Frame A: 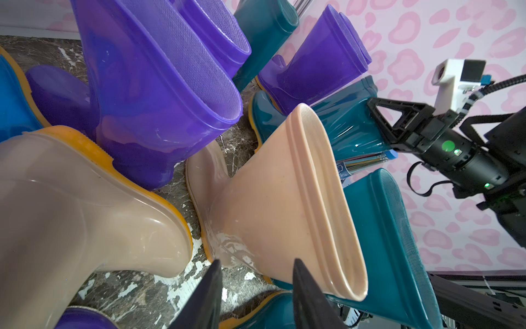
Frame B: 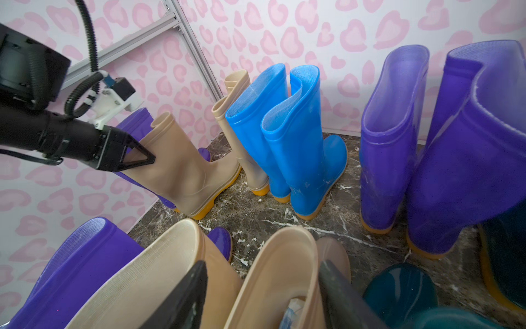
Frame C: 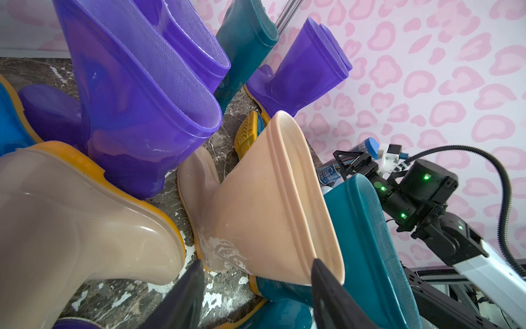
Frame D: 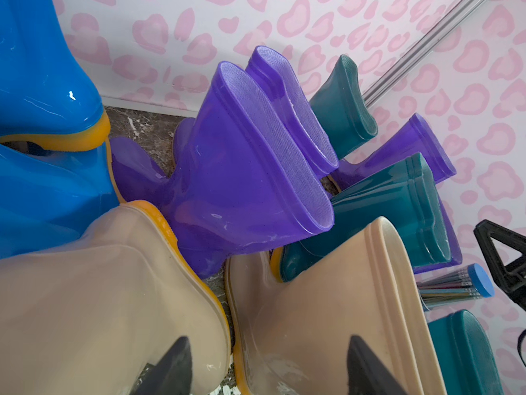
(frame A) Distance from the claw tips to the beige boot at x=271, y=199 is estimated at 9.9 centimeters.
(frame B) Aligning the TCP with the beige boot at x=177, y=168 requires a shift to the left.
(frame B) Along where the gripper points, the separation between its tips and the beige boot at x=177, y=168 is 32.1 centimeters.
